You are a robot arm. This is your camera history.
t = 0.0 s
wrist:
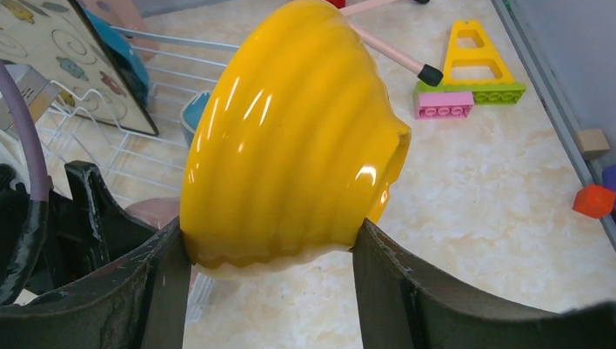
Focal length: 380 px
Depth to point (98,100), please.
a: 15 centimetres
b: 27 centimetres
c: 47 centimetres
c: 47 centimetres
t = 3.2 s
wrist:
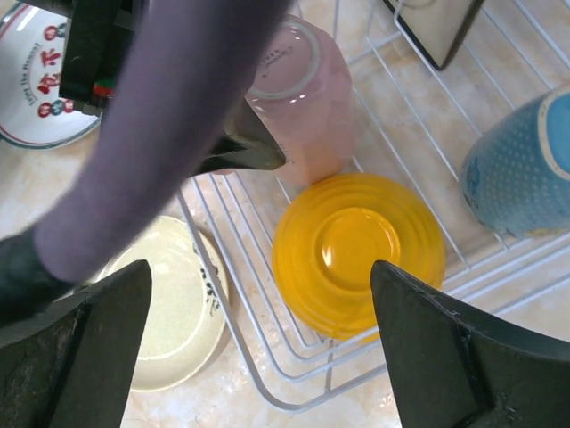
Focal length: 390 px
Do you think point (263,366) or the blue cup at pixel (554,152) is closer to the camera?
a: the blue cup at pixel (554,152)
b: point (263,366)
a: the blue cup at pixel (554,152)
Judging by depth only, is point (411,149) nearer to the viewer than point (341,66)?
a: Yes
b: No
b: No
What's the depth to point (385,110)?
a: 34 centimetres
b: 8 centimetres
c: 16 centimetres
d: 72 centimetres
a: 34 centimetres
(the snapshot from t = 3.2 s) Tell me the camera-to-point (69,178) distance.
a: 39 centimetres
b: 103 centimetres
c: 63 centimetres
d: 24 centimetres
a: 39 centimetres
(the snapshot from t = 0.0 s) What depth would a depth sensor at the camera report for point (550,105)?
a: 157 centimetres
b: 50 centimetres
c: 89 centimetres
b: 50 centimetres
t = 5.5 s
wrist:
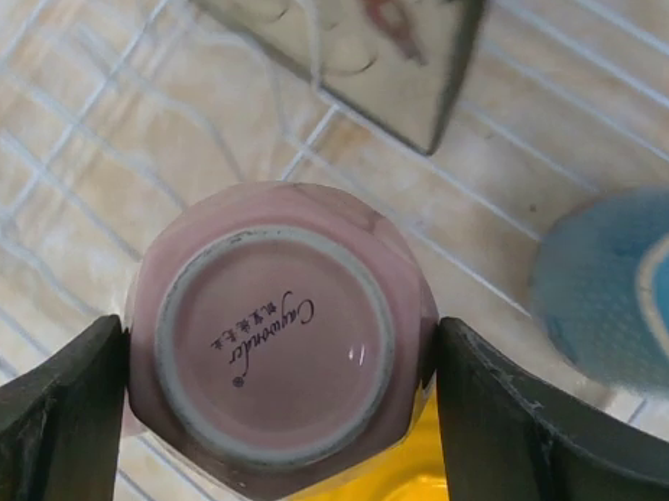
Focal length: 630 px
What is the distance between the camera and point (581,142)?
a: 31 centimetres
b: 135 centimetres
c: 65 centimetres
a: 31 centimetres
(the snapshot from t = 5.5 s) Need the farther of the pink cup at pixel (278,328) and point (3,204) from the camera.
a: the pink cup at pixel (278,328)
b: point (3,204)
b: point (3,204)
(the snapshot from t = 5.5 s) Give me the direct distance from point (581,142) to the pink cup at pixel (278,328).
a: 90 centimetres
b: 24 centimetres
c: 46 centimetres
b: 24 centimetres
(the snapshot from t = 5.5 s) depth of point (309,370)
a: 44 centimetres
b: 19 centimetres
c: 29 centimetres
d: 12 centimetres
d: 12 centimetres
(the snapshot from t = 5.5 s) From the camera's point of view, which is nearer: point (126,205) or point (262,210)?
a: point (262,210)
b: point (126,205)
a: point (262,210)
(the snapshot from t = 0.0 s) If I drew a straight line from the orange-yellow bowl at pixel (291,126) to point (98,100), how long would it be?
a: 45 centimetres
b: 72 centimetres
a: 45 centimetres
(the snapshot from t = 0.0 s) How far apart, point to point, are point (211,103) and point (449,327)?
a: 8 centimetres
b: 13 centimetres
a: 8 centimetres
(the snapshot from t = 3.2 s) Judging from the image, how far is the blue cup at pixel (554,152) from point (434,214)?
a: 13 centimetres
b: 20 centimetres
a: 13 centimetres
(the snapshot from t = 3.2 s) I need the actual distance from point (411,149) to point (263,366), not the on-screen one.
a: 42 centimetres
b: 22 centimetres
b: 22 centimetres
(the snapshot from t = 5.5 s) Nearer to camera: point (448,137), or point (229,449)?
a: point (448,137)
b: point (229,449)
b: point (229,449)
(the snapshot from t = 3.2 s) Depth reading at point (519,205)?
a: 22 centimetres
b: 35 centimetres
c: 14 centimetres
a: 22 centimetres
